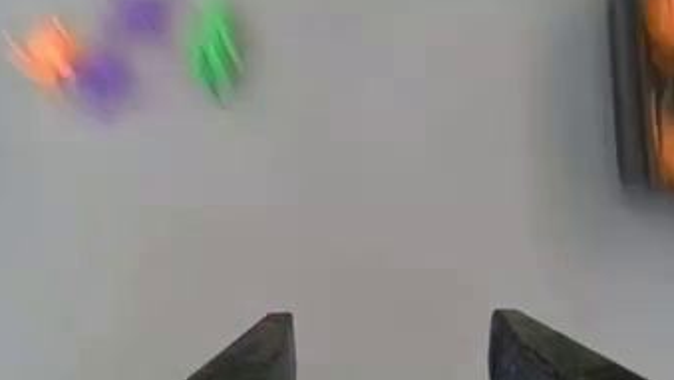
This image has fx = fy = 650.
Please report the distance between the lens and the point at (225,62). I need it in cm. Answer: 25.1
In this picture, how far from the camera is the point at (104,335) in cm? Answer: 22.9
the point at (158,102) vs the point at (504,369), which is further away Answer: point at (158,102)
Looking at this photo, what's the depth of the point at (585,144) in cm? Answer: 23.9
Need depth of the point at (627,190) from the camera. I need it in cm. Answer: 23.3
